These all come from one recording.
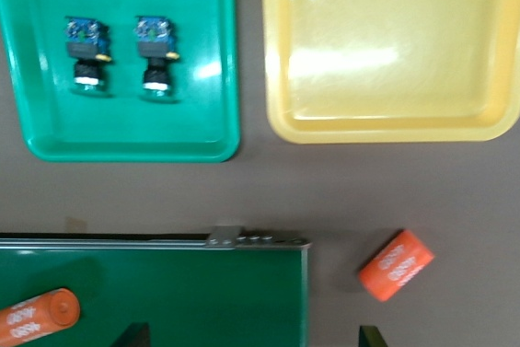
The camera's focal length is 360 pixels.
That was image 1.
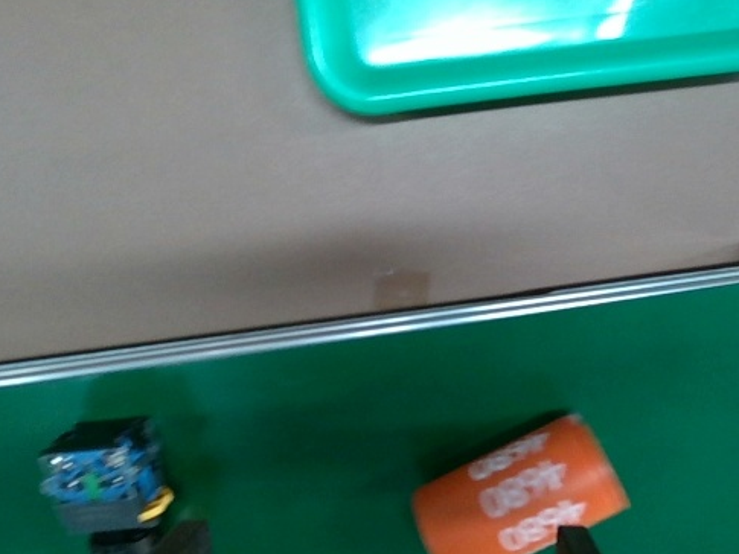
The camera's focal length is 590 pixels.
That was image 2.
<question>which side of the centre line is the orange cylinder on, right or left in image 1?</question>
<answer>left</answer>
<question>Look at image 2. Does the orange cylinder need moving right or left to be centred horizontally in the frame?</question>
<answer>left</answer>
